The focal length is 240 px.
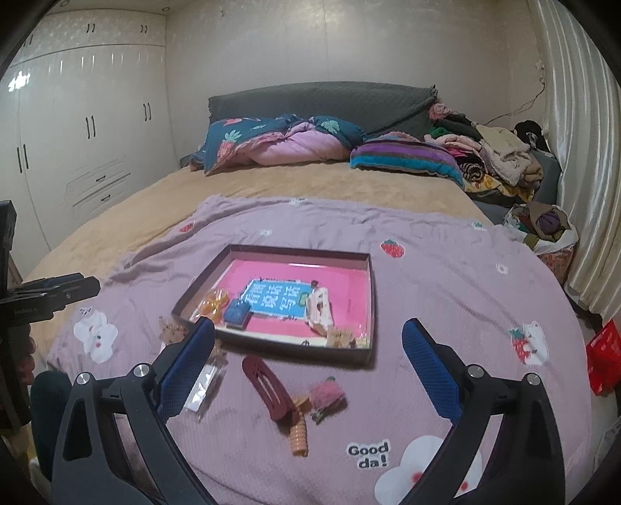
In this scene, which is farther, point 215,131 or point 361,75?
point 361,75

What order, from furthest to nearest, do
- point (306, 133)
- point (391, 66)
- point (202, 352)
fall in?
1. point (391, 66)
2. point (306, 133)
3. point (202, 352)

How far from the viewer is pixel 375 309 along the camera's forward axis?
0.371 meters

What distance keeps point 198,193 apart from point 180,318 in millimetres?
863

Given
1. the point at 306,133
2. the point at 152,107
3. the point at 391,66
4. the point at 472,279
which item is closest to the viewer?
the point at 472,279

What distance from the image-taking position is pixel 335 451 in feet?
0.642

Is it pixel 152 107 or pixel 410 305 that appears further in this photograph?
pixel 152 107

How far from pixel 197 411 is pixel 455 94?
2.546 m

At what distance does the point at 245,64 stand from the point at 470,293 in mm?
2653

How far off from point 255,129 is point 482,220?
1.277m

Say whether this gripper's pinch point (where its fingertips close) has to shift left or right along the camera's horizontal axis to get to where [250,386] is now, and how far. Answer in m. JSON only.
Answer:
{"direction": "left", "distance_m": 0.076}

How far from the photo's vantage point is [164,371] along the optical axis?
67mm

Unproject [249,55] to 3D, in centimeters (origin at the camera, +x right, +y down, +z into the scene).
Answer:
(-59.8, -203.5, 173.8)

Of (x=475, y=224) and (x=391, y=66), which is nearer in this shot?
(x=475, y=224)

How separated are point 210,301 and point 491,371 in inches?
18.31

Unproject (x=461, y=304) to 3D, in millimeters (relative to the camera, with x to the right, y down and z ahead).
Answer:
(272, 87, 354)

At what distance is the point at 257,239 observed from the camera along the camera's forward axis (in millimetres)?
572

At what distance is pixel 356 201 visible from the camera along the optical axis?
0.790 metres

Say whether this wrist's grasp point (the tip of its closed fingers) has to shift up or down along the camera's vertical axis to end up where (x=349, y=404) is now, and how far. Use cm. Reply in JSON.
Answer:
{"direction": "down", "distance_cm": 14.3}

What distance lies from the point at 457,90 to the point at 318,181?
1817 mm

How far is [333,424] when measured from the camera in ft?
0.739

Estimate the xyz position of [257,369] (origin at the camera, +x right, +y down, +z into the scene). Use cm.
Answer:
(-6.6, 14.8, 28.0)

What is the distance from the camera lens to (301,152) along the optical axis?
129.3 cm

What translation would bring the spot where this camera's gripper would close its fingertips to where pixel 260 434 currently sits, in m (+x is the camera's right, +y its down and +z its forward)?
(-0.056, 0.170, 0.086)

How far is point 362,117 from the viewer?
5.780 ft

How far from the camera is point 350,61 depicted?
64.02 inches

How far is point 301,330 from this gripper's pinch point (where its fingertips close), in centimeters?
23.3
